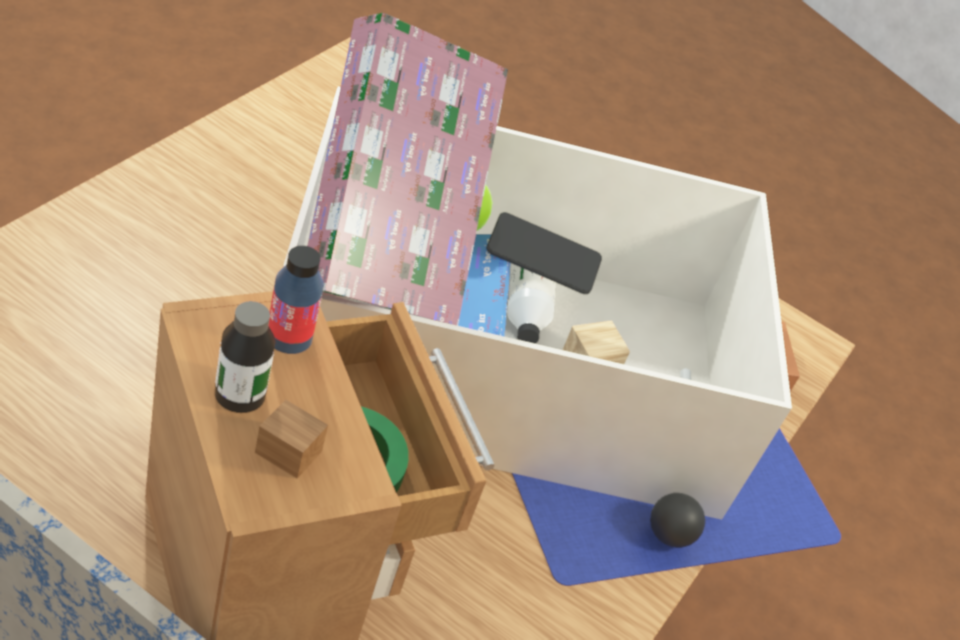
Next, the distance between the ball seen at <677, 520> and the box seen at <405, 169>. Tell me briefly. About 1.7 feet.
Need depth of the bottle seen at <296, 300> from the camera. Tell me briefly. That's 3.8 feet.
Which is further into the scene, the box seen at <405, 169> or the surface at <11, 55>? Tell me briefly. The surface at <11, 55> is more distant.
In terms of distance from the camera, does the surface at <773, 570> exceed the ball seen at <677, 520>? yep
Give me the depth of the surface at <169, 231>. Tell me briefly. Its depth is about 5.7 feet.
